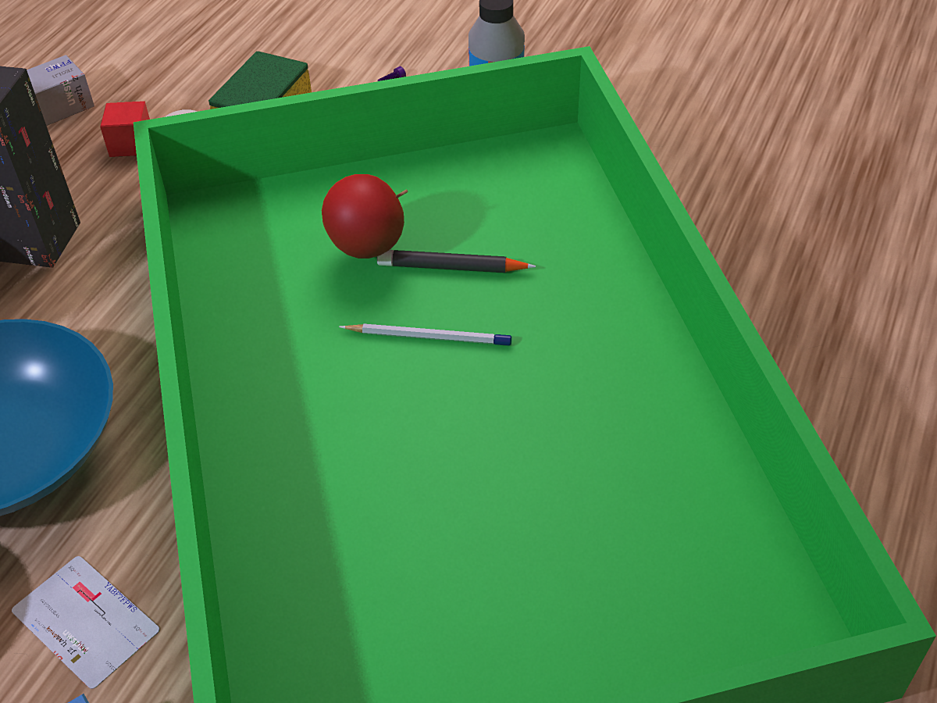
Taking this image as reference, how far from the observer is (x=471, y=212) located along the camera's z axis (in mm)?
999

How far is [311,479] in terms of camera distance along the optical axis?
2.666 feet

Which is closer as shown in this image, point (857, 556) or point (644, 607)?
point (857, 556)

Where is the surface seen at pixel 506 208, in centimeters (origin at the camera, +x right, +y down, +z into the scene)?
(3.2, -12.3, 100.2)

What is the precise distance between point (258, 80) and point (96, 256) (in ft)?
0.763

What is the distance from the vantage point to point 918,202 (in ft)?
3.279

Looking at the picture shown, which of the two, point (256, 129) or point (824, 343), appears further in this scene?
point (256, 129)

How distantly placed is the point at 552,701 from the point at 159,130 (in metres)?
0.570

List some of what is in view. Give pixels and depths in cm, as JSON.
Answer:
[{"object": "block", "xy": [122, 126], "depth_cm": 104.1}, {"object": "card", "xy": [85, 621], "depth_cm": 74.4}]

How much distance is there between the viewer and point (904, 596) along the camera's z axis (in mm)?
660

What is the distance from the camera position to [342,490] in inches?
31.74

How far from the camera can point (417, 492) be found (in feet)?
2.636

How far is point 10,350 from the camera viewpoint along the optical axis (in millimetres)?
872

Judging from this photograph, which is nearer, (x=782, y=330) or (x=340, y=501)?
(x=340, y=501)

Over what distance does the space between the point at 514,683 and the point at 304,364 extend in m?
0.302

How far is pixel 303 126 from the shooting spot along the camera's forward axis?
1.008 meters

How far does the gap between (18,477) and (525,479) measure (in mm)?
355

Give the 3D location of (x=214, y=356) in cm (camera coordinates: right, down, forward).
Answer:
(-19.4, 0.4, 89.3)
